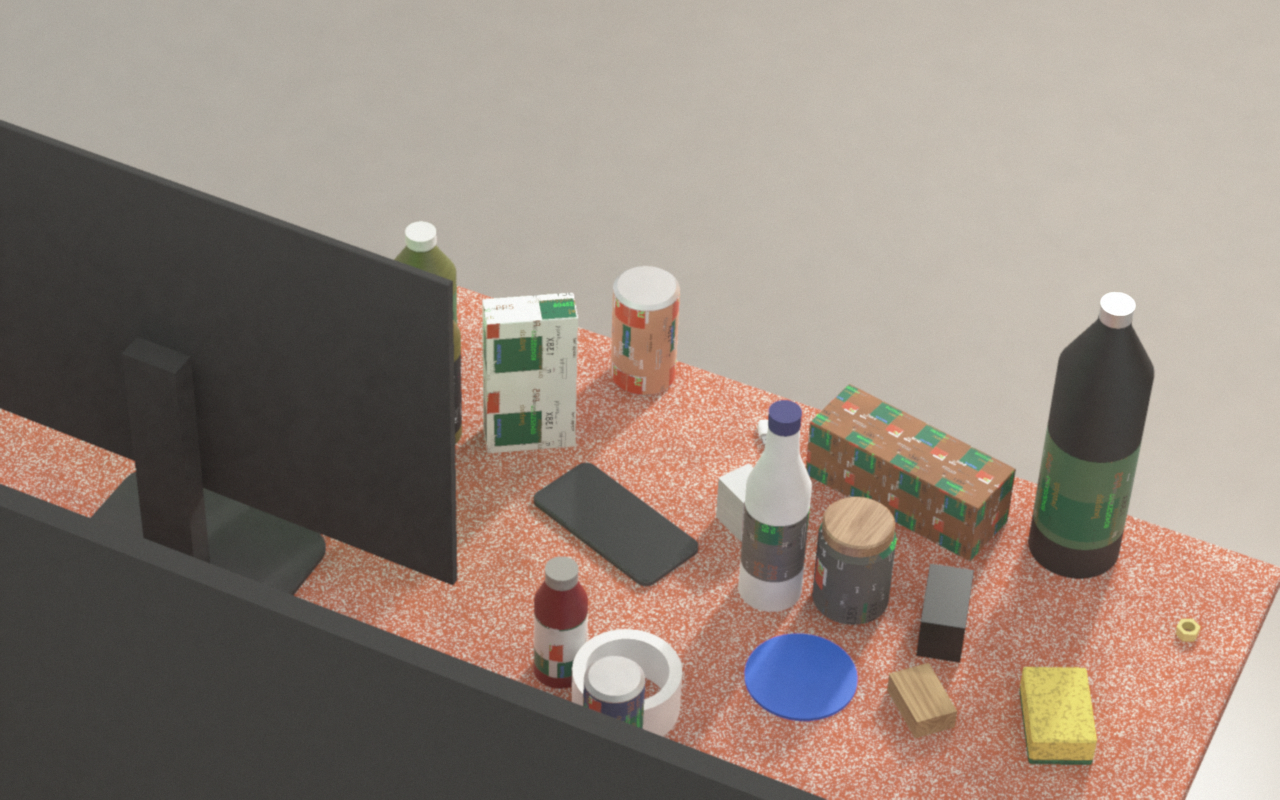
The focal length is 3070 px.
Input: Is the separation between pixel (123, 489) and the camera under 1 m? Return a boolean.
Output: false
Input: What's the z-distance of pixel (1023, 469) from the camera?
Output: 3.92 m
Input: The block at (921, 700) is how far from the camera?
Output: 2.78 m
Input: Pixel (604, 318) is how far from the camera?
Output: 4.10 m
Input: For this photo, is pixel (1173, 505) or the box at (910, 471) closer to the camera?
Output: the box at (910, 471)
Input: So how far is pixel (76, 318) from the block at (921, 700)?
Output: 0.83 m
Input: Would you say the nut at (1190, 626) lies more than 2 m from where the camera is? Return a boolean.
Output: true
Input: How much is the distance from the coaster at (800, 677) to the box at (910, 471)?
Output: 0.24 m
